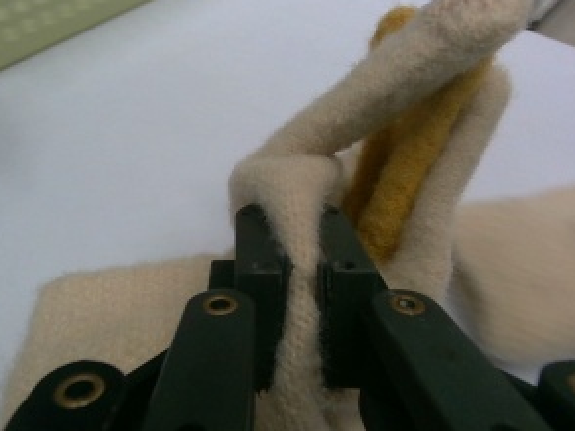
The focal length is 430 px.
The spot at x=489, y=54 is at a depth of 9.3 centimetres.
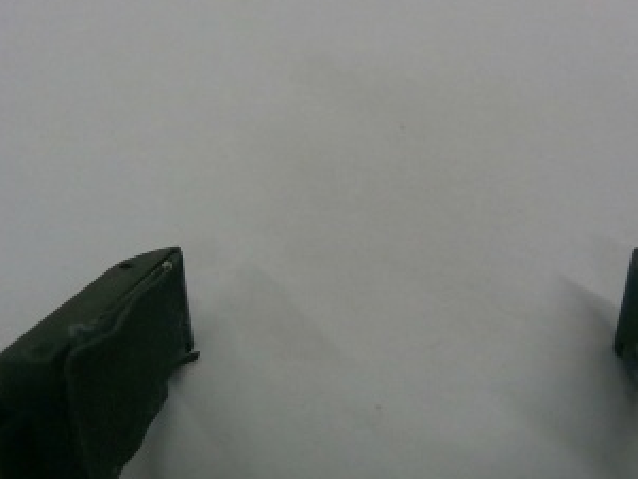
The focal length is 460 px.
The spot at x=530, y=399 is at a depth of 9.0 centimetres.
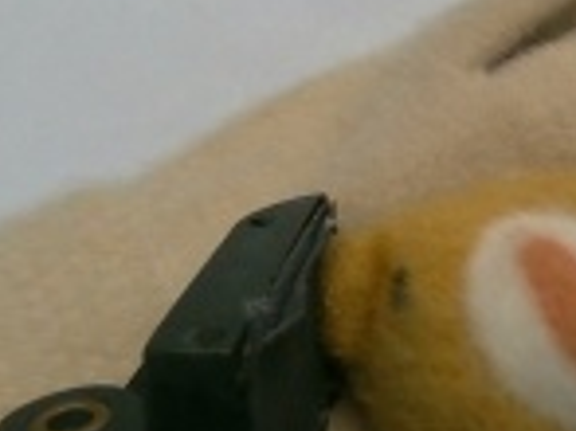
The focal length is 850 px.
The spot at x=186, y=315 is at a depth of 7.2 centimetres.
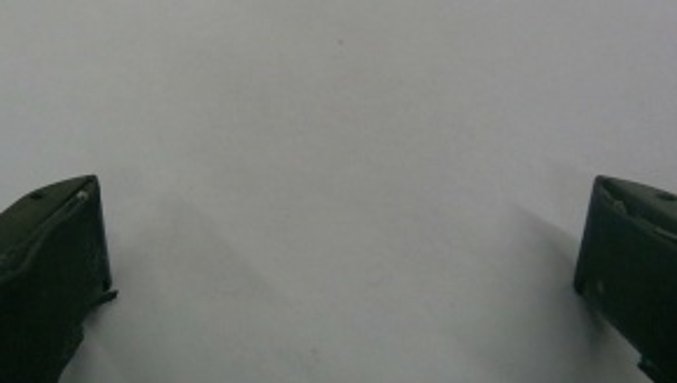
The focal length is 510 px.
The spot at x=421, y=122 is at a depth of 11.6 centimetres.
